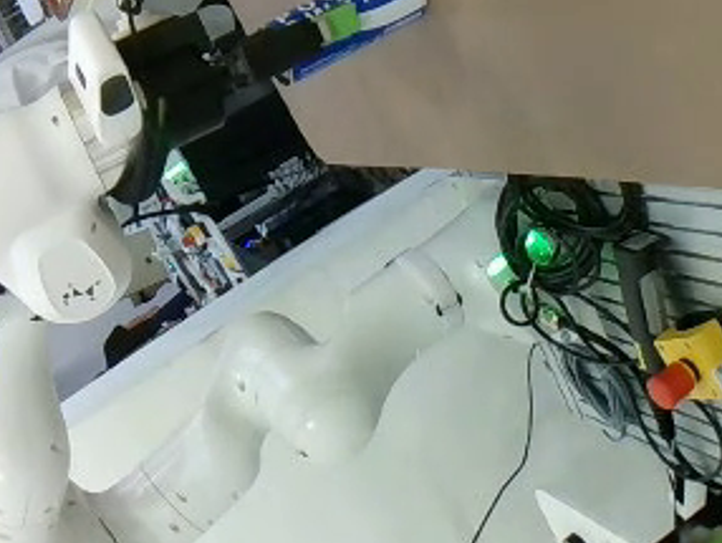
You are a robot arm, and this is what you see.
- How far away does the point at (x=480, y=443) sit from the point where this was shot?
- That's 217.1 cm.
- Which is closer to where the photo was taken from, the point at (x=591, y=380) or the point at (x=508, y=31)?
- The point at (x=508, y=31).
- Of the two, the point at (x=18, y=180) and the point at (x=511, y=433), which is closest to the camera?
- The point at (x=18, y=180) is the nearer one.
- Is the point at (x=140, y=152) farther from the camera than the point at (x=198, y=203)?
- nope
